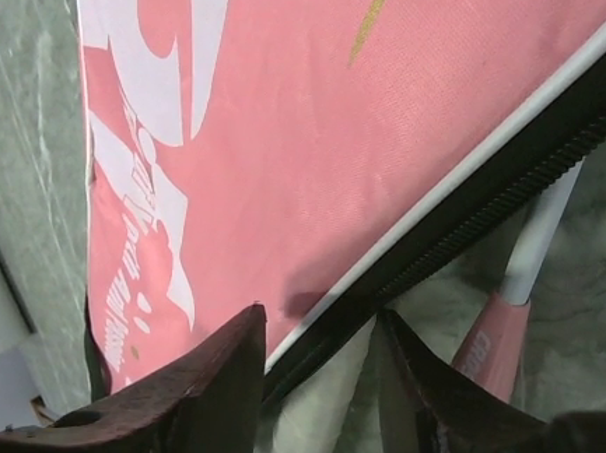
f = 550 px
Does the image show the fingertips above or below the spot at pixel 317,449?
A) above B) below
A
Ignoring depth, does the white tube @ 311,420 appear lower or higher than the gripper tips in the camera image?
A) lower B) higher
A
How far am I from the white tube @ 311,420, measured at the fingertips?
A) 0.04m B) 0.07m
B
